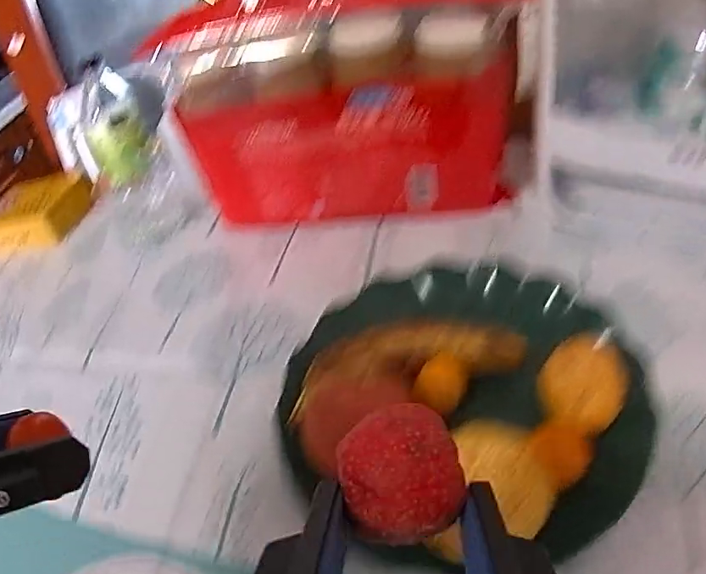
depth at the spot at pixel 356,519 ... 10 centimetres
the spot at pixel 657,530 to the spot at pixel 625,78 dist ... 32 centimetres
the spot at pixel 170,29 distance to camera ... 39 centimetres
range to the spot at pixel 625,78 ... 34 centimetres
